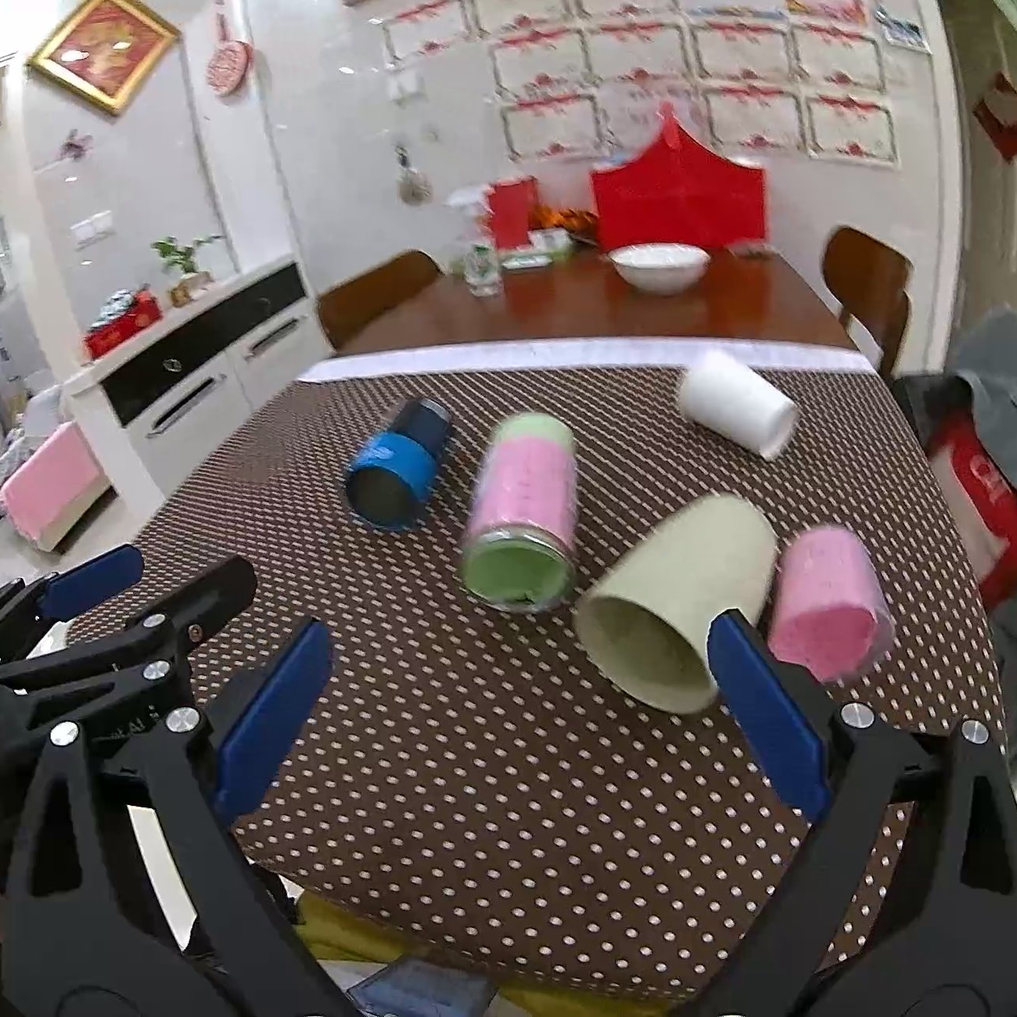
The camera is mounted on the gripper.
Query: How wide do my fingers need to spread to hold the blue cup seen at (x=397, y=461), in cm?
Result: Looks like 6.4 cm.
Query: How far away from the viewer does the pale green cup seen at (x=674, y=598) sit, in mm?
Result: Depth: 192 mm.
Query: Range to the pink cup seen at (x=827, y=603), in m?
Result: 0.188 m from the camera.
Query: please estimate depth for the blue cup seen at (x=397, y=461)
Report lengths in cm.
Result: That's 35.3 cm.
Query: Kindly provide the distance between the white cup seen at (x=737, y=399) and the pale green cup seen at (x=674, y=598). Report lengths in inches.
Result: About 8.9 in apart.
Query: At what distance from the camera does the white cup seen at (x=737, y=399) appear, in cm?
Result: The depth is 35.3 cm.
